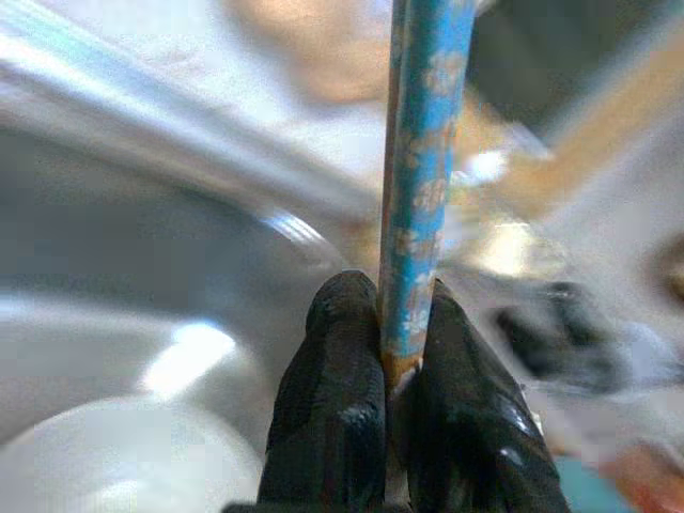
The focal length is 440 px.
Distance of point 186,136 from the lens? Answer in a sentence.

In camera coordinates, point 186,136 has a depth of 320 millimetres.

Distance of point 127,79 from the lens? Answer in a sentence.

In camera coordinates, point 127,79 has a depth of 295 millimetres.

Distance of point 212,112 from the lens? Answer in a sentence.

In camera coordinates, point 212,112 has a depth of 344 millimetres.

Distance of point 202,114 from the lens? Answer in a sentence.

In camera coordinates, point 202,114 has a depth of 336 millimetres.

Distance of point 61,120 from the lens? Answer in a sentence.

In camera coordinates, point 61,120 has a depth of 250 millimetres.

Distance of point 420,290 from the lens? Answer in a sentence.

In camera coordinates, point 420,290 has a depth of 61 millimetres.

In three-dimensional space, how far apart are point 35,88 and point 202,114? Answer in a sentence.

The Euclidean distance from point 35,88 to point 202,114 measures 109 millimetres.

